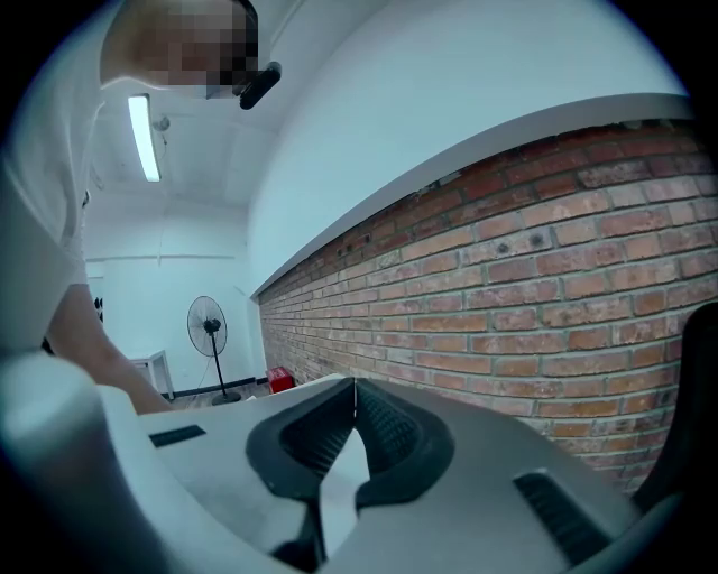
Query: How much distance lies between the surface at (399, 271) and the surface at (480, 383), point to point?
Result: About 41.5 cm.
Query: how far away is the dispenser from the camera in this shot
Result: Not in this picture.
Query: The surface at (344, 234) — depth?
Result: About 77.4 cm.
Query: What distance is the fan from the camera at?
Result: About 163.0 cm.
